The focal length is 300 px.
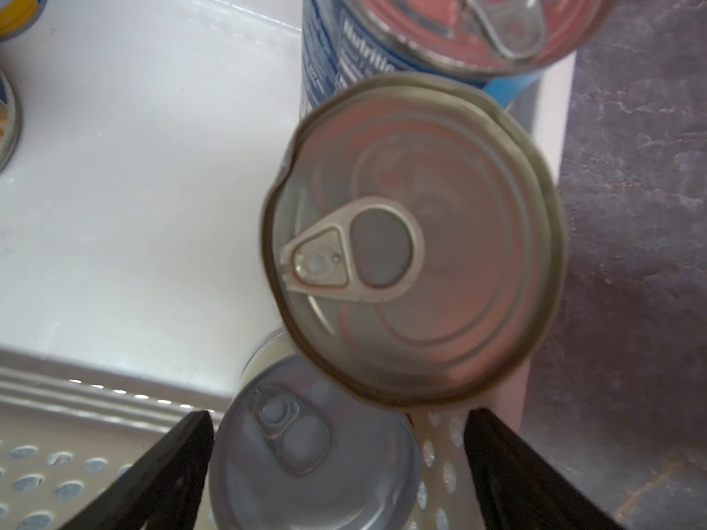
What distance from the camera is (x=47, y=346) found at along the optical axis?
144mm

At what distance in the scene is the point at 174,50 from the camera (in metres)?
0.162

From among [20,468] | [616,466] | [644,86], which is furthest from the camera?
[644,86]

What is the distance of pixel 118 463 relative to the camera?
0.428 feet

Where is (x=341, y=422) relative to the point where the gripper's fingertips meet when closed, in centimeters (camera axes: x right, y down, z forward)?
(0.1, 0.4, 1.2)

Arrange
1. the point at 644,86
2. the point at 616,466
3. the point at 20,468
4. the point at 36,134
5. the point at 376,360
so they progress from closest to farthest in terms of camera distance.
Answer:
the point at 376,360
the point at 20,468
the point at 36,134
the point at 616,466
the point at 644,86

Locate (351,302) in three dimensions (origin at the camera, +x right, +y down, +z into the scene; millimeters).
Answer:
(-1, 8, 68)

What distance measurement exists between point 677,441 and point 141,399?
337mm

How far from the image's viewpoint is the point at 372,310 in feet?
0.228

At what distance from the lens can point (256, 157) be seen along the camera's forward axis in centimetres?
16.9

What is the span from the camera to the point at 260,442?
104mm

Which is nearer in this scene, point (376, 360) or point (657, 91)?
point (376, 360)

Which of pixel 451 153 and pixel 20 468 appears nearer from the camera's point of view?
pixel 451 153

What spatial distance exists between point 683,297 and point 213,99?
33.5 centimetres

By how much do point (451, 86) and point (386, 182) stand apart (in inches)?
1.11

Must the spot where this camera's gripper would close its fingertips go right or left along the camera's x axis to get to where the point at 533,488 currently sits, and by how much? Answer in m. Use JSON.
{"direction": "right", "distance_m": 0.044}

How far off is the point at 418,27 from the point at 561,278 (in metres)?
0.068

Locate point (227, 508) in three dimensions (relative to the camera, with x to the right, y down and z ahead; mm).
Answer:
(-44, 78, 101)

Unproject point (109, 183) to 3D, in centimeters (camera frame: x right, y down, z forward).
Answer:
(-13.3, -4.1, 15.2)

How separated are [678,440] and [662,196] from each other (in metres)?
0.155

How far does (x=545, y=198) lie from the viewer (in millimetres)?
79

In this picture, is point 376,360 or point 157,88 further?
point 157,88

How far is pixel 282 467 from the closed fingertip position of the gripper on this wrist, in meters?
0.028

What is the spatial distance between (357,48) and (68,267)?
0.175 meters

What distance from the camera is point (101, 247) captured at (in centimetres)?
15.0

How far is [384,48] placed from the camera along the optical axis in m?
0.074

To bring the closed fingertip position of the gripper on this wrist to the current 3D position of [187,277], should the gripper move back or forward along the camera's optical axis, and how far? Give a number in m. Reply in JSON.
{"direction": "forward", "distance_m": 0.063}
